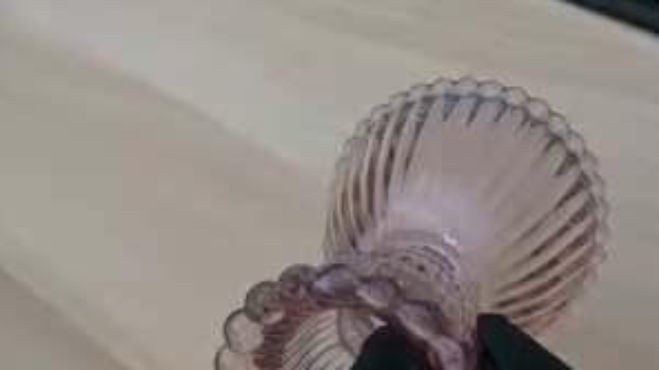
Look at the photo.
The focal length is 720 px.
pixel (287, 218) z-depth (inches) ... 11
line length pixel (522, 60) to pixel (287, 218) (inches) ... 4
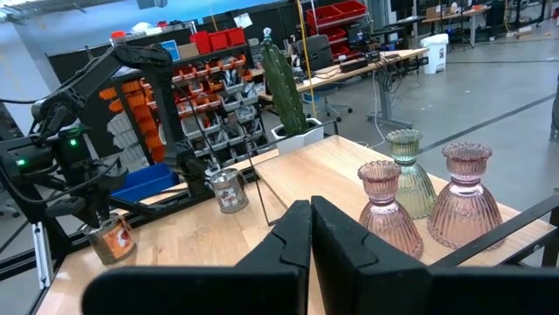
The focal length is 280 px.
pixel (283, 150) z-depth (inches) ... 29
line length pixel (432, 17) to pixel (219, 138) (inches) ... 165
